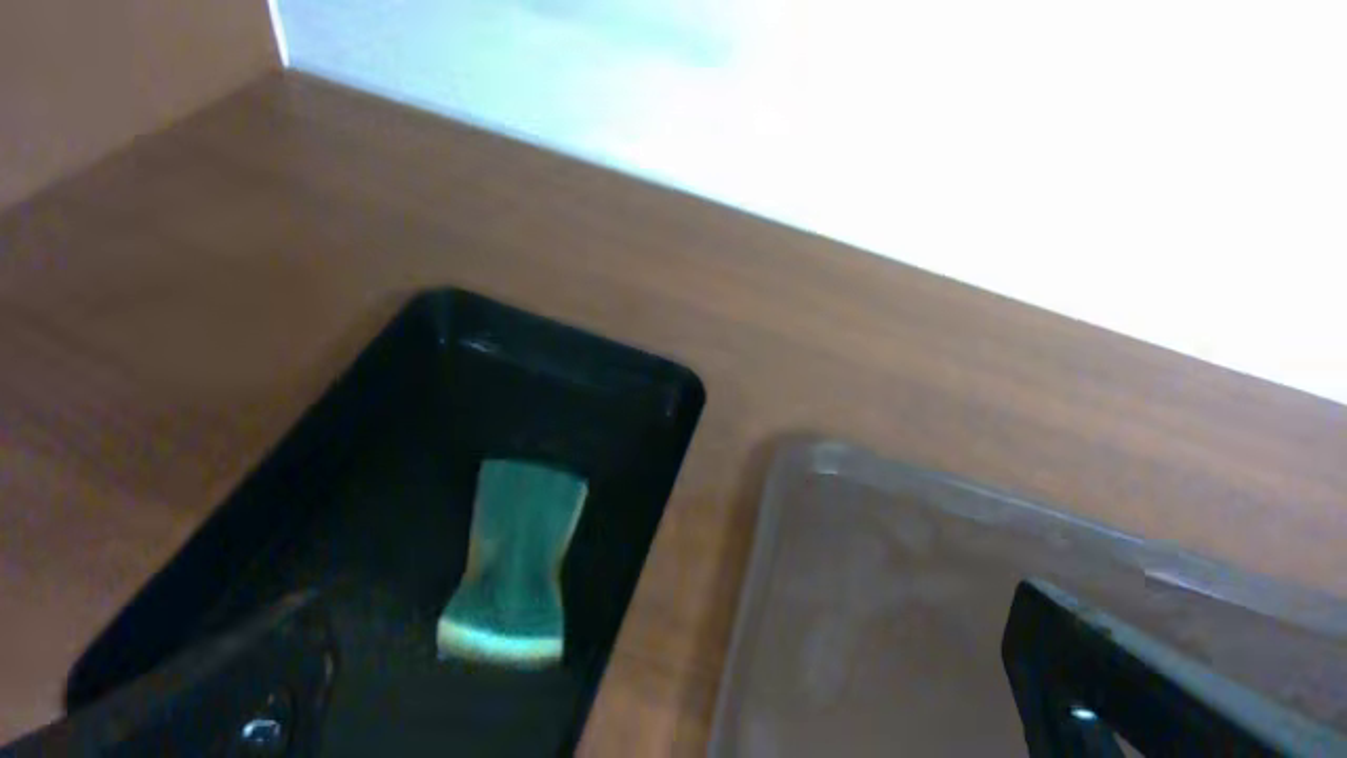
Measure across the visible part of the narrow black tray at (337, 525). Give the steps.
Physical size ~ 18.7 cm
Edge pixels: (239, 486), (617, 628)
Size in pixels = sqrt((617 - 239)**2 + (628 - 486)**2) = 404 px
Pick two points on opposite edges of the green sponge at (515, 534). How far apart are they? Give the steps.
Physical size ~ 9.5 cm
Edge pixels: (496, 663), (527, 463)
Size in pixels = sqrt((527 - 496)**2 + (663 - 463)**2) = 202 px
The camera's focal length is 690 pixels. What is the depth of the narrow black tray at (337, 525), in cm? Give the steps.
Distance = focal length * physical size / size in pixels = 690 * 18.7 / 404 = 31.9 cm
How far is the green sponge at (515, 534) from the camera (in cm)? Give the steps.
Distance = focal length * physical size / size in pixels = 690 * 9.5 / 202 = 32.5 cm
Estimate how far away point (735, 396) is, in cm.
45.4
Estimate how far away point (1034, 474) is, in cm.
45.3
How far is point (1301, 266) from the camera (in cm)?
50.6
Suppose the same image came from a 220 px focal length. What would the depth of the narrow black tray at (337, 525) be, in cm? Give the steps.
Distance = focal length * physical size / size in pixels = 220 * 18.7 / 404 = 10.2 cm
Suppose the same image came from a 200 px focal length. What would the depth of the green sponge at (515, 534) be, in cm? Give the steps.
Distance = focal length * physical size / size in pixels = 200 * 9.5 / 202 = 9.4 cm
